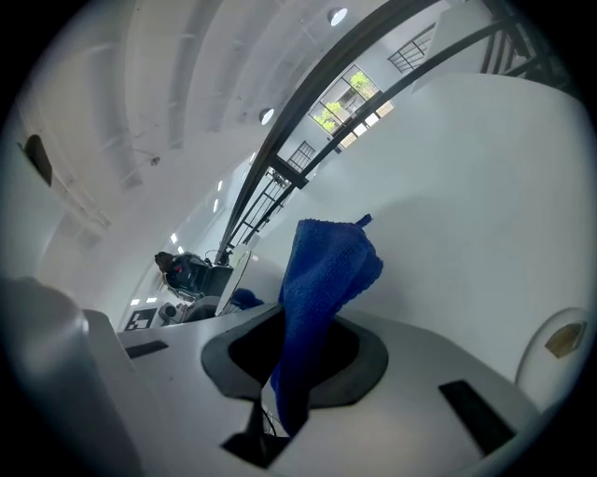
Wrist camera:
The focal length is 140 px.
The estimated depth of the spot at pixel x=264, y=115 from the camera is 11 ft.
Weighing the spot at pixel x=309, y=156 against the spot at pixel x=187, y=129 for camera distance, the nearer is the spot at pixel x=187, y=129.
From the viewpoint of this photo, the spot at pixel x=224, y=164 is 14 ft away.
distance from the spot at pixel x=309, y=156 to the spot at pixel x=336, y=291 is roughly 24 ft
